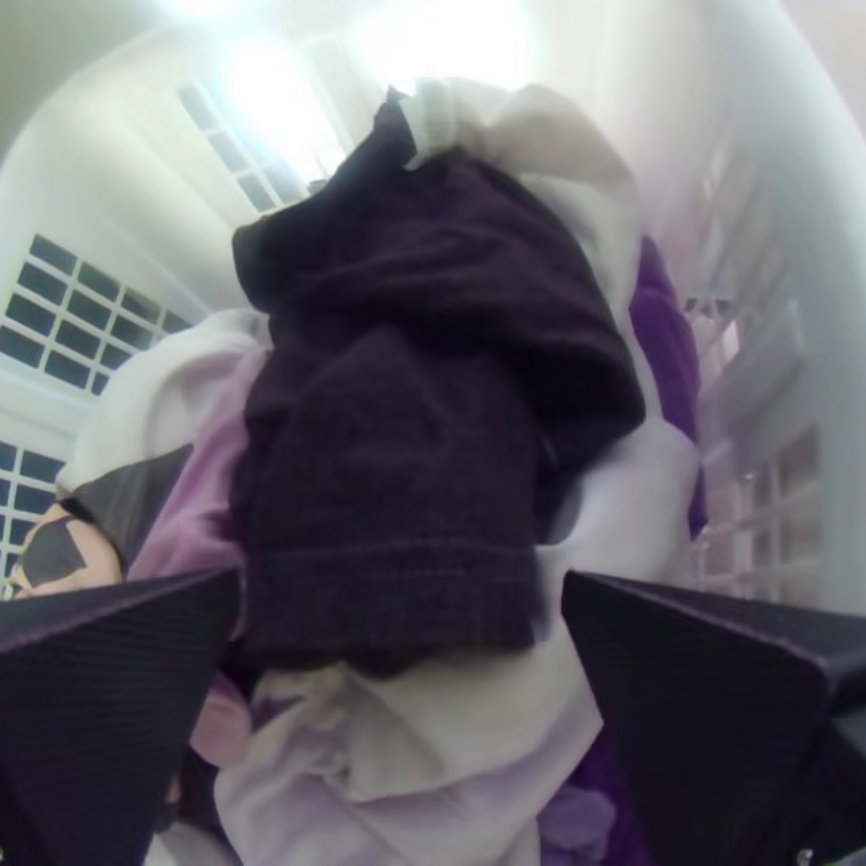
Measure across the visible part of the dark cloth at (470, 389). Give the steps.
True span ≈ 11.5 cm
Opposite edges: (253, 387), (638, 392)
Span in pixels = √((638 - 253)² + (392 - 387)²) = 385 px
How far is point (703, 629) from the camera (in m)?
0.06
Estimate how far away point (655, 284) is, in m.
0.23
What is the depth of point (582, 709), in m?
0.15
